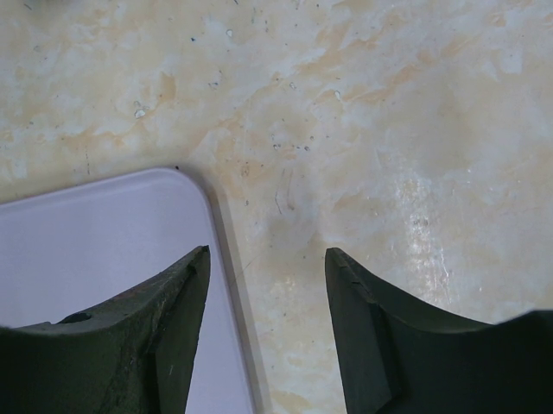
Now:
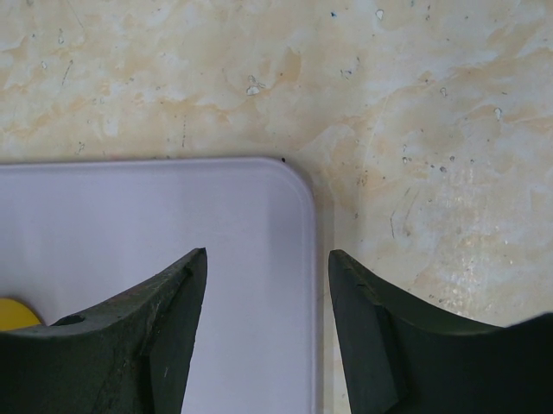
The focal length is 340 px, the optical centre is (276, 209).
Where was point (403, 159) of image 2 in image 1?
[274, 146]
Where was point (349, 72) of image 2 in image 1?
[215, 83]
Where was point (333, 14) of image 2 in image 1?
[193, 39]
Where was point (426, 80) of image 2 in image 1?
[277, 79]
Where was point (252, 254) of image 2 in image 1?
[167, 256]
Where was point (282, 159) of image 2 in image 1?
[176, 167]
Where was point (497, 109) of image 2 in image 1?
[336, 91]
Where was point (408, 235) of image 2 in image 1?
[292, 209]
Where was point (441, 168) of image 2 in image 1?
[306, 147]
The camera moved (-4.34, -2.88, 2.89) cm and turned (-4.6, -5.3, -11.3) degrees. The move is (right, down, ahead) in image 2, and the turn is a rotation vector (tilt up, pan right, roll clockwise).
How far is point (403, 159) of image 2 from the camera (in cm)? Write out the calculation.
Match in image 1: (274, 146)
Lens distortion: small
Corrected for the turn = (274, 146) rotated by (4.6, 5.3, 11.3) degrees = (321, 121)
Disparity in x = 321 − 403 = -82 px
Pixels from centre = 321 − 276 = 45 px
Depth = (focal length × move right − pixels from centre × move ahead) ÷ disparity = (340 × (-4.34) − 45 × 2.89) ÷ (-82) = (-1475.6 − 130.05) ÷ (-82) = -1605.65 ÷ (-82) = 19.6 cm
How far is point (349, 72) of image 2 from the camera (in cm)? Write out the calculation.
Match in image 1: (215, 83)
Lens distortion: small
Corrected for the turn = (215, 83) rotated by (4.6, 5.3, 11.3) degrees = (274, 46)
Disparity in x = 274 − 349 = -75 px
Pixels from centre = 274 − 276 = -2 px
Depth = (focal length × move right − pixels from centre × move ahead) ÷ disparity = (340 × (-4.34) − (-2) × 2.89) ÷ (-75) = (-1475.6 − (-5.78)) ÷ (-75) = -1469.82 ÷ (-75) = 19.6 cm
